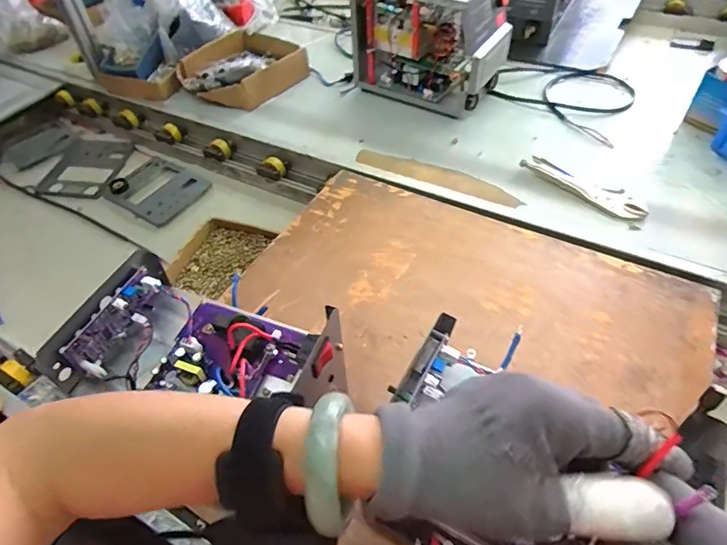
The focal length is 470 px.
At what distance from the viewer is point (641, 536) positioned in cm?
21.1

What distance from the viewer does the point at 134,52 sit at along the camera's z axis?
1106mm

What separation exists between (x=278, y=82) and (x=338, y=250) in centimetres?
55.5

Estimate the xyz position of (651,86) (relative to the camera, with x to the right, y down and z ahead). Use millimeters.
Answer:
(697, -451, 1141)

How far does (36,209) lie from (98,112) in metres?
0.32

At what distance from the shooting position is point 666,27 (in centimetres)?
141.3

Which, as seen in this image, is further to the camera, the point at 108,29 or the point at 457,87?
the point at 108,29

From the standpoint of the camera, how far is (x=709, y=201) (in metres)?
0.78

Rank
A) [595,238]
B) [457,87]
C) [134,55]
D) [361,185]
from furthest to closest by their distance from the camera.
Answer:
1. [134,55]
2. [457,87]
3. [361,185]
4. [595,238]

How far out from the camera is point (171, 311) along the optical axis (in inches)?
21.46

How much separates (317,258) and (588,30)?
1.03 meters

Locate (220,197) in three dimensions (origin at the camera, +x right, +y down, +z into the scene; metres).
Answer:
(-0.307, -0.161, 0.990)

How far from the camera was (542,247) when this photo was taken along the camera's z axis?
2.428 feet

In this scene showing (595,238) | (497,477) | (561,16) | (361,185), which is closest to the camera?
(497,477)

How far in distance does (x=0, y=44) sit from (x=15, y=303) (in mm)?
702

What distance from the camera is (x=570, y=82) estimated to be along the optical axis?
1059 mm

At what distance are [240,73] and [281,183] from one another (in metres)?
0.31

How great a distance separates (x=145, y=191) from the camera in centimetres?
101.2

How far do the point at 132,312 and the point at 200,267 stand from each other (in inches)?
13.65

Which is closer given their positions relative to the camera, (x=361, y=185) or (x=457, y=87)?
(x=361, y=185)

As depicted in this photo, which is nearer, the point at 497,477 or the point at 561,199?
the point at 497,477

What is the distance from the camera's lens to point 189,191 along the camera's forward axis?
1009 millimetres

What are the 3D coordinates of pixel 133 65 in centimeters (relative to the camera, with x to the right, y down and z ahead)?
(-55.2, -49.6, 110.6)
